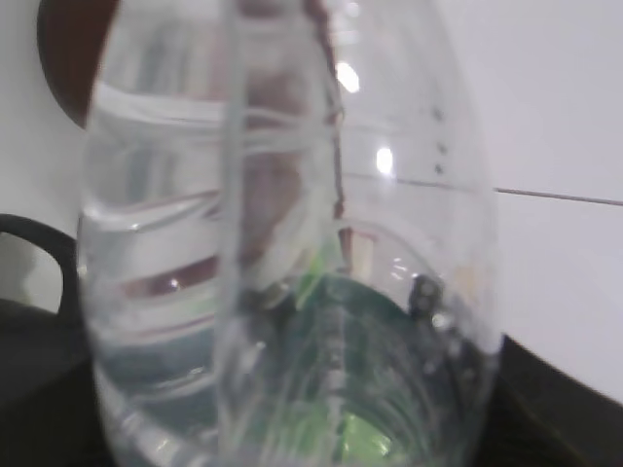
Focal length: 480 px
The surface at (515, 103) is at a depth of 429 mm.
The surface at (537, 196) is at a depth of 445 mm.
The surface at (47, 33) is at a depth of 218 mm.
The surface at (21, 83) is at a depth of 206 mm.
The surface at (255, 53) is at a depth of 324 mm.
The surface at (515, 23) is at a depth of 413 mm.
